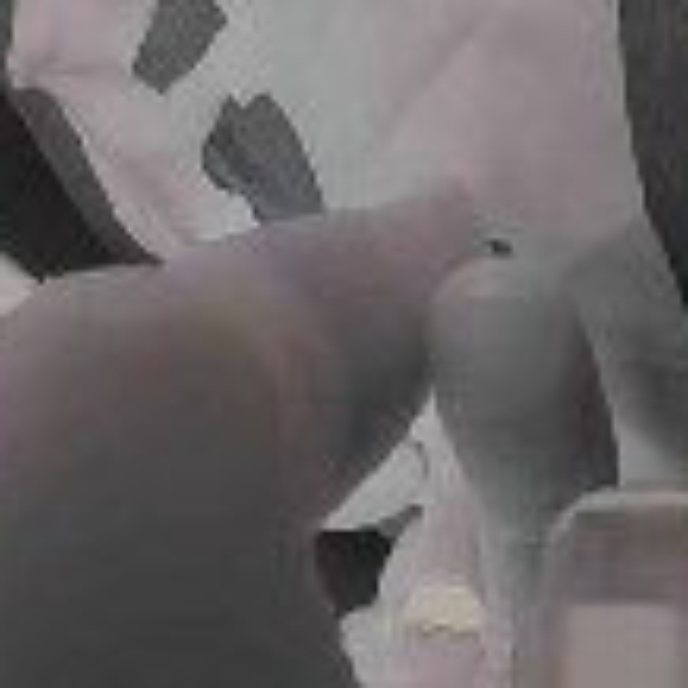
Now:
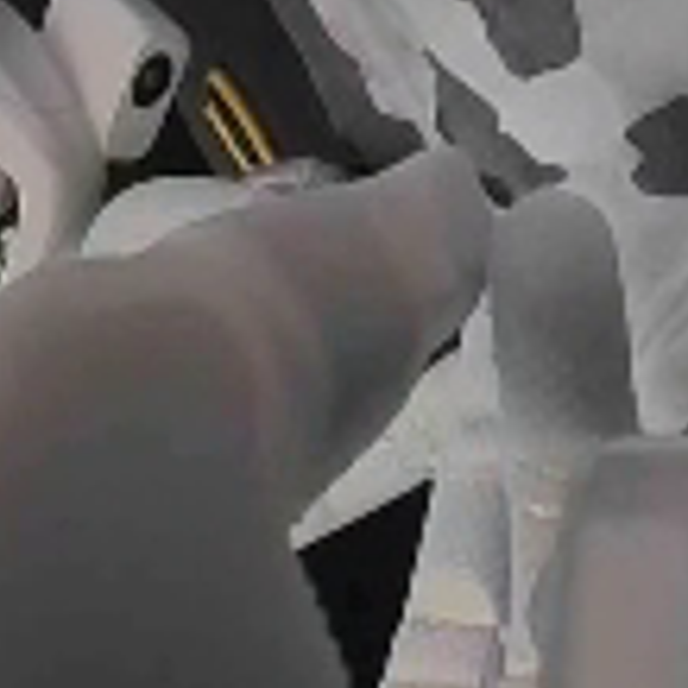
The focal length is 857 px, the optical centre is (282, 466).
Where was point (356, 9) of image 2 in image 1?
[150, 212]
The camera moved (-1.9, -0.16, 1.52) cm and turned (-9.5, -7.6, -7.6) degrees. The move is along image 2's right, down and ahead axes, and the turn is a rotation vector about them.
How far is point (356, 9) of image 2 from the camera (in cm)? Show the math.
Match in image 1: (150, 212)
Lens distortion: too large to triangulate
Depth by eye ~ 24.8 cm
